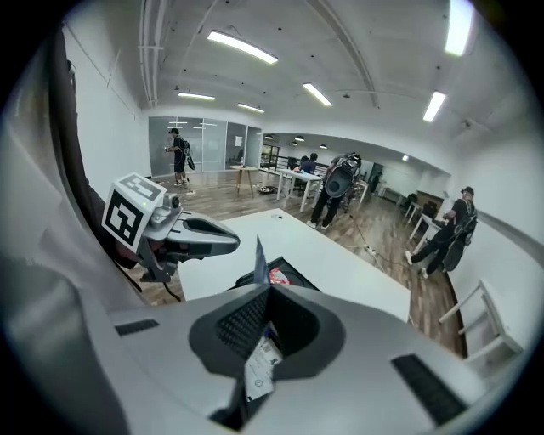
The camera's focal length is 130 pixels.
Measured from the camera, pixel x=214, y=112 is 3745 mm away.
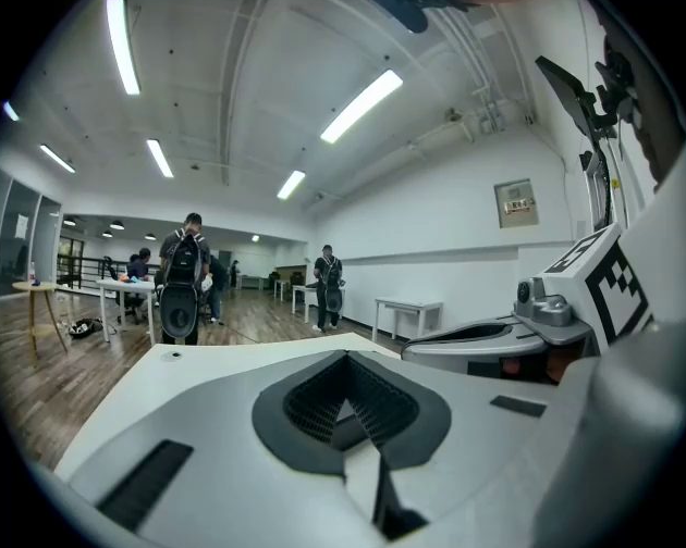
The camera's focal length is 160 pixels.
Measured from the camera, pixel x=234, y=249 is 4804 mm away.
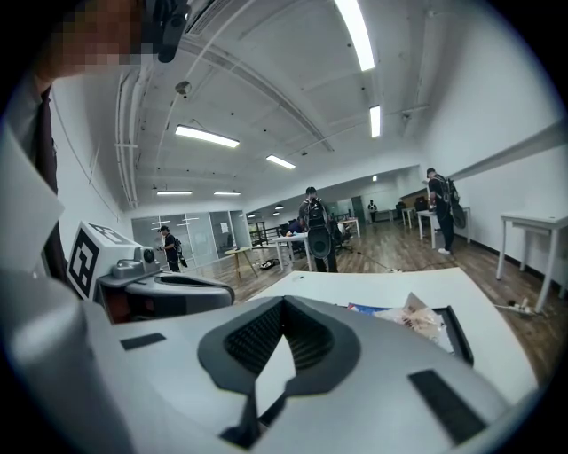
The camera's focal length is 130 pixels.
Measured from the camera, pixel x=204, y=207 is 4926 mm away.
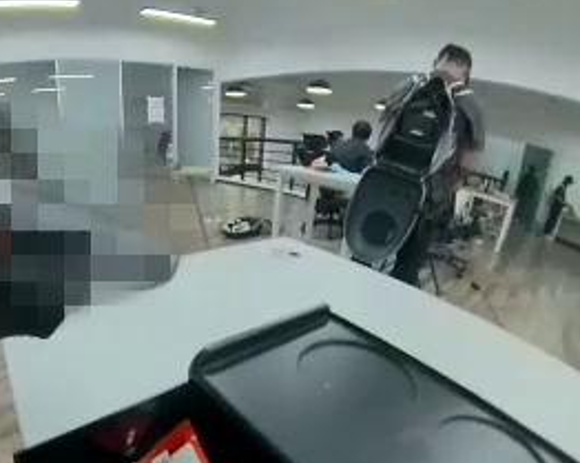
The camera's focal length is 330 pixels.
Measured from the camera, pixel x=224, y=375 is 184 mm away.
